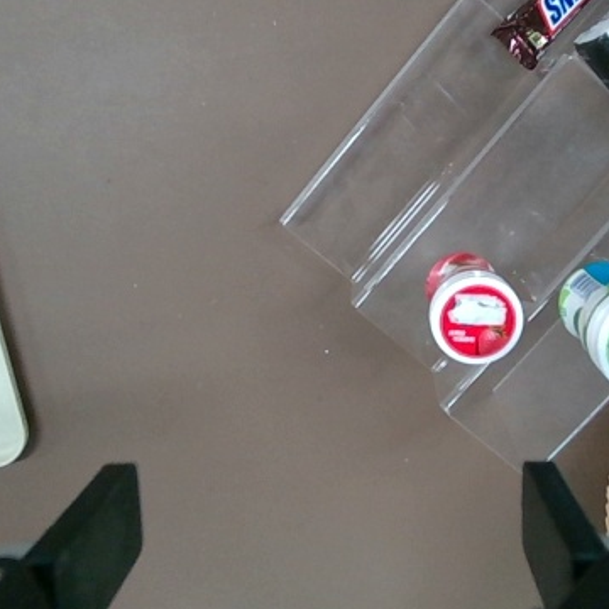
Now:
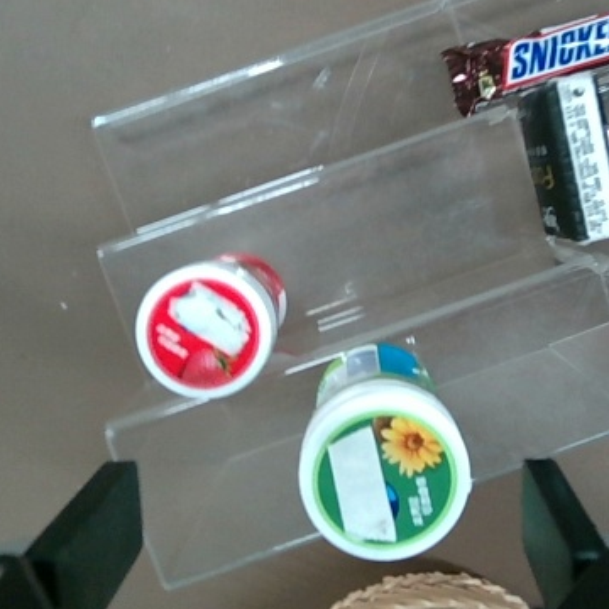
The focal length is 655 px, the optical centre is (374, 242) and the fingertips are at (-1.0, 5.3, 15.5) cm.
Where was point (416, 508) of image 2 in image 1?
out of view
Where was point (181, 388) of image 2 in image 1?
[482, 360]
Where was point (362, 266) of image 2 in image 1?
[529, 218]
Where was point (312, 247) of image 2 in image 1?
[488, 225]
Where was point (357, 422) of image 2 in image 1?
out of view
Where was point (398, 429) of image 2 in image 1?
out of view
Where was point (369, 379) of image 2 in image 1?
[606, 296]
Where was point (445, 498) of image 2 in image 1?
out of view
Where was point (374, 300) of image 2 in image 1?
[549, 236]
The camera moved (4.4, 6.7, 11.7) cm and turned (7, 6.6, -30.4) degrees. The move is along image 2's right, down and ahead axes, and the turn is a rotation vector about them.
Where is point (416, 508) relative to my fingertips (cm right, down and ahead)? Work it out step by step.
In image 1: out of view, so can't triangulate
Depth by eye ≈ 20.3 cm
Right of the camera = (x − centre x) × depth / focal length = (416 − 374) × 20.3 / 655 = 1.3 cm
Down from the camera = (y − centre y) × depth / focal length = (508 − 242) × 20.3 / 655 = 8.2 cm
Offset = (right, down, depth) − fingertips = (1.3, 8.2, 20.3) − (-1.0, 5.3, 15.5) = (2.3, 2.9, 4.8) cm
Between the fingers? no
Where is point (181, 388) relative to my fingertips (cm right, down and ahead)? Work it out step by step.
In image 1: (482, 360)
Lens distortion: small
Without the rotation = (482, 360) rotated by (-7, -6.6, 30.4) degrees = (314, 460)
Disparity in x = 314 − 181 = 133 px
Pixels from centre = 314 − 374 = -60 px
Depth = (focal length × move right − pixels from centre × move ahead) / disparity = (655 × 4.4 − (-60) × 11.7) / 133 = (2882 − (-702)) / 133 = 3584 / 133 = 26.9 cm
Right of the camera = (x − centre x) × depth / focal length = (181 − 374) × 26.9 / 655 = -7.9 cm
Down from the camera = (y − centre y) × depth / focal length = (388 − 242) × 26.9 / 655 = 6.0 cm
Offset = (right, down, depth) − fingertips = (-7.9, 6.0, 26.9) − (-1.0, 5.3, 15.5) = (-6.9, 0.7, 11.4) cm
Between the fingers? no
